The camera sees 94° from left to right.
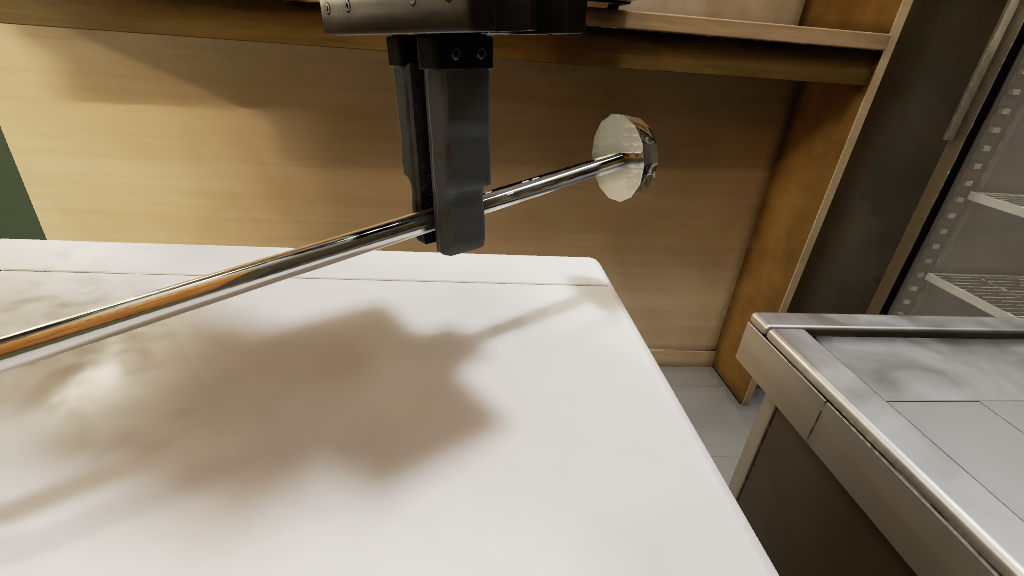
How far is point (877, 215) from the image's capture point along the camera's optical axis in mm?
1530

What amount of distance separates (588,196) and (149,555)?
53.22 inches

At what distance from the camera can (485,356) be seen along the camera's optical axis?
9.36 inches

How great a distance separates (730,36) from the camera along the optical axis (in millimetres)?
985

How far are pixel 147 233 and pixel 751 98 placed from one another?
173.6 cm

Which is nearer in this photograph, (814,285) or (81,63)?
(81,63)

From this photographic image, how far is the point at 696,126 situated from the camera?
1332 millimetres

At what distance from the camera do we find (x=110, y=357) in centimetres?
21.7

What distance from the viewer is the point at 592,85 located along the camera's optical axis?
49.61 inches

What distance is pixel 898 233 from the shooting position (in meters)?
1.567

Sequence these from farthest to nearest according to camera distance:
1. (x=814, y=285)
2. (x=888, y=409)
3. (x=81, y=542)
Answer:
(x=814, y=285) > (x=888, y=409) > (x=81, y=542)

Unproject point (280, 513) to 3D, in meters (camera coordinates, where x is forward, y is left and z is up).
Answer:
(0.154, 0.075, -0.073)

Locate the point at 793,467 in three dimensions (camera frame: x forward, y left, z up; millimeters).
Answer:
(301, -178, -114)

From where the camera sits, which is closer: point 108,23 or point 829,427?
point 829,427

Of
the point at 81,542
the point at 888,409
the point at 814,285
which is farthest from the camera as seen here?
the point at 814,285

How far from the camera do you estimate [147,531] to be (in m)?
0.146

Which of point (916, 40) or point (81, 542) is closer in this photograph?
point (81, 542)

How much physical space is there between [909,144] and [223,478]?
6.152ft

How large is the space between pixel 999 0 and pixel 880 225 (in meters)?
0.636

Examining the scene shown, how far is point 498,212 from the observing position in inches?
55.25

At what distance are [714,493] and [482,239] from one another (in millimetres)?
135

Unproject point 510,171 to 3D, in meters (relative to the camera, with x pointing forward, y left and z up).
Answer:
(1.350, 0.004, 0.331)

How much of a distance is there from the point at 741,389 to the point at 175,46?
184.7 centimetres
